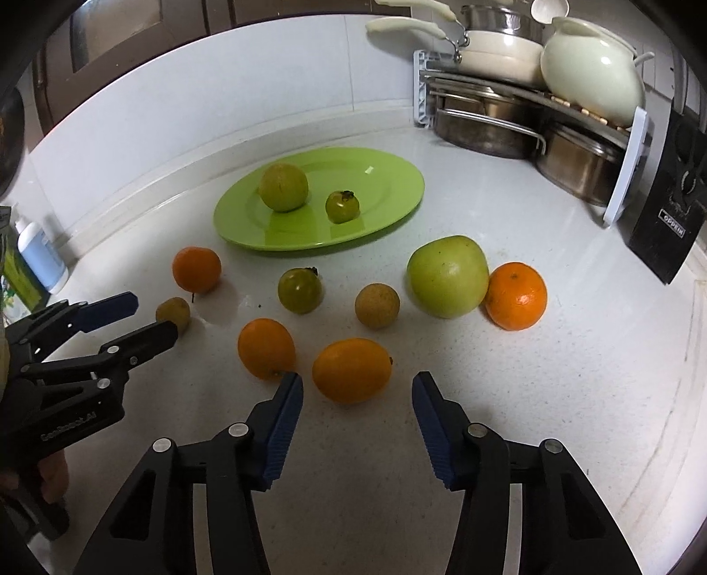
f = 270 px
viewer distance to pixel (402, 281) (centimeters): 19.0
viewer distance to pixel (395, 302) (centimeters): 15.6
viewer distance to pixel (377, 533) (centimeters): 9.3
